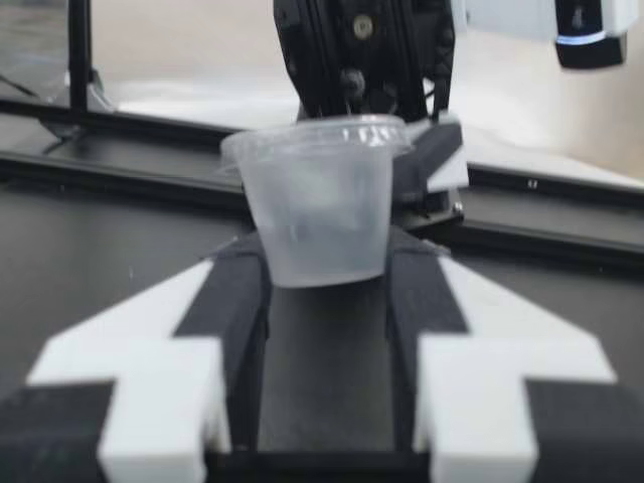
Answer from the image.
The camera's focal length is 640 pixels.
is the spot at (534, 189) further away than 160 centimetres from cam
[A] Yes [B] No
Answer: B
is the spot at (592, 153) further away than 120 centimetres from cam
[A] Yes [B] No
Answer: B
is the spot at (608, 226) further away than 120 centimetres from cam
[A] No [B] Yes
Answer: A
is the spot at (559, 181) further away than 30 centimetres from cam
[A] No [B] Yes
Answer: B
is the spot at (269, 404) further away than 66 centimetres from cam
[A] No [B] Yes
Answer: A
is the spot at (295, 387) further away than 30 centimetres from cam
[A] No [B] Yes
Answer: B
